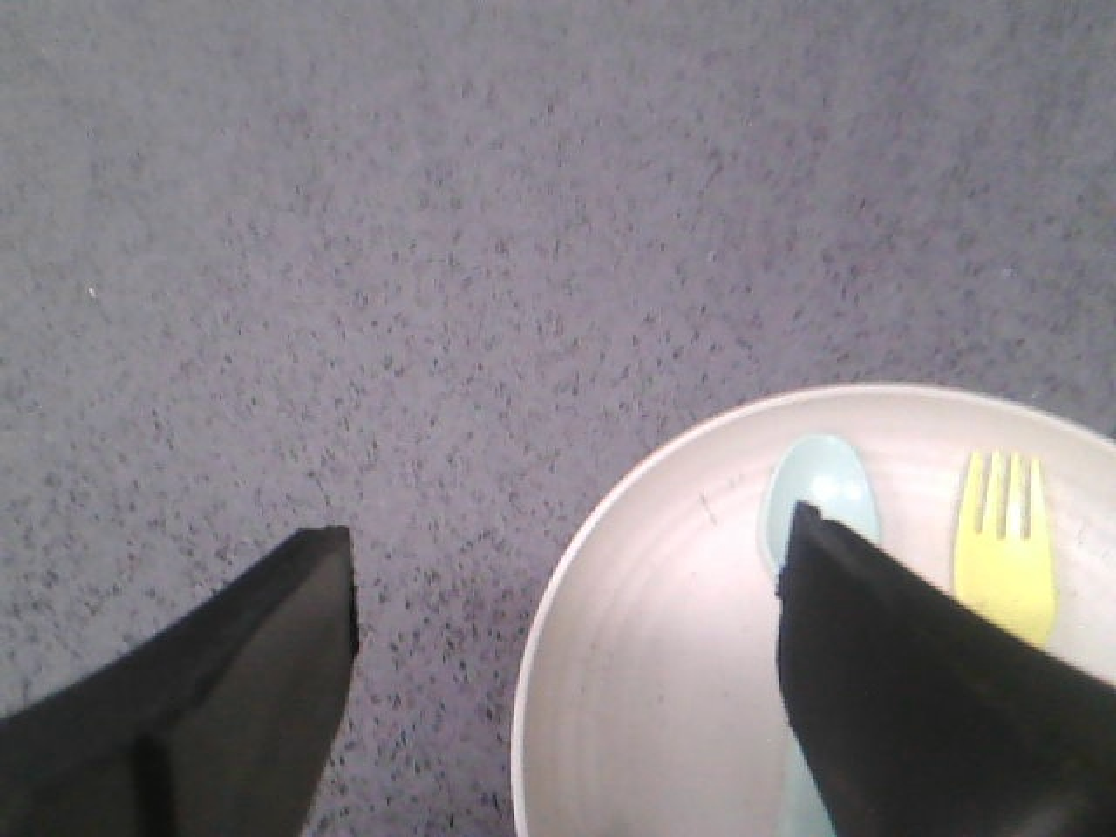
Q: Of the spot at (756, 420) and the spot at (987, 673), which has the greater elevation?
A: The spot at (987, 673)
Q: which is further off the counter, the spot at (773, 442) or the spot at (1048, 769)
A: The spot at (1048, 769)
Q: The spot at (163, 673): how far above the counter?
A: 181 mm
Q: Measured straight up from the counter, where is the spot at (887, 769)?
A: 154 mm
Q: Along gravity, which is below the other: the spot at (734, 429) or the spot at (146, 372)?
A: The spot at (146, 372)
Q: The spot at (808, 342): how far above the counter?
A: 0 mm
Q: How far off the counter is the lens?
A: 253 mm
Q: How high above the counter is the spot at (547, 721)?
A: 16 mm
